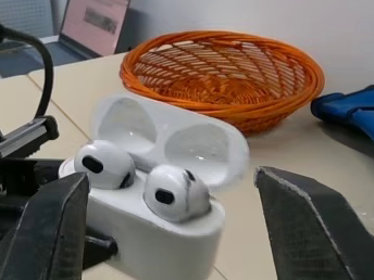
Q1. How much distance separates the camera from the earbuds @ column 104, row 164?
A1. 5.7 inches.

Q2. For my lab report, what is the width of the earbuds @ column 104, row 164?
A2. 0.8 inches.

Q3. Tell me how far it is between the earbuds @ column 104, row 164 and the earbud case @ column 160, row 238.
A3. 1.2 inches.

